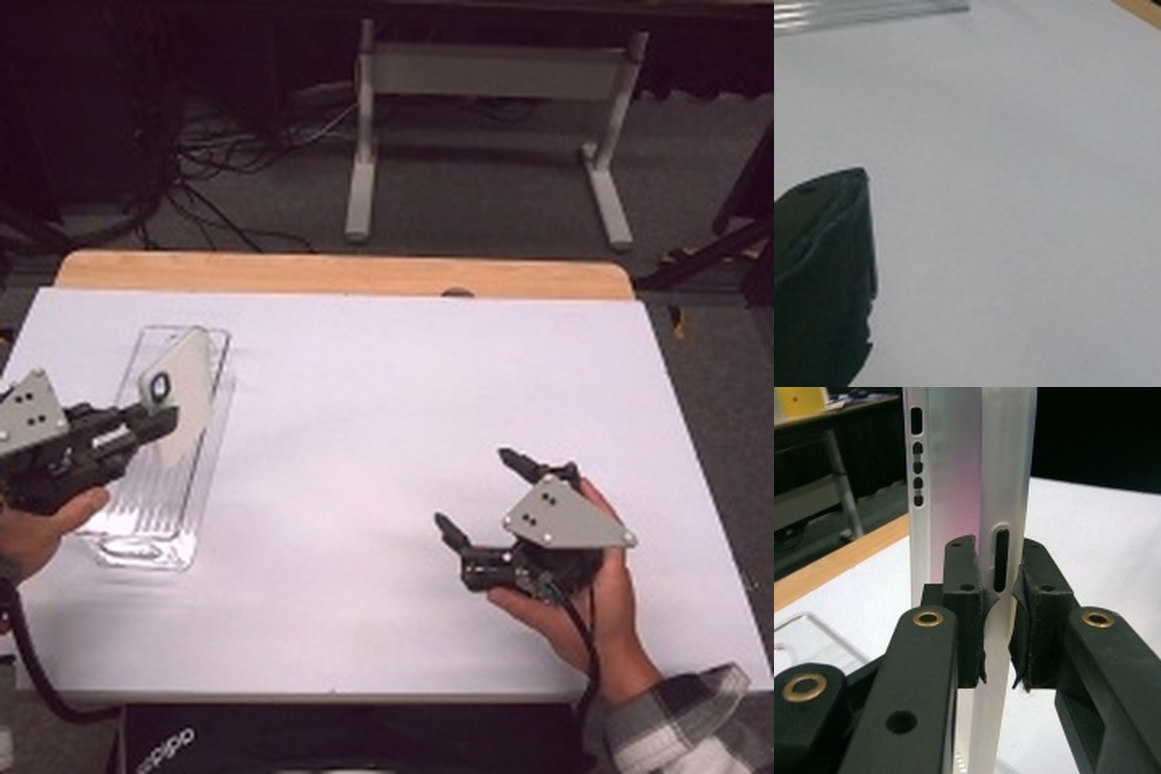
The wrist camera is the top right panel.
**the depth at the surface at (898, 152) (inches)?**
11.2in.

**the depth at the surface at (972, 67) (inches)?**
14.0in.

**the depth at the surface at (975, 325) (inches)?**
8.7in.

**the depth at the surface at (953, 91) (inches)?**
13.1in.

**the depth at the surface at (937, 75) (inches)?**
13.5in.

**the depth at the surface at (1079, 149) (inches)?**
12.4in.

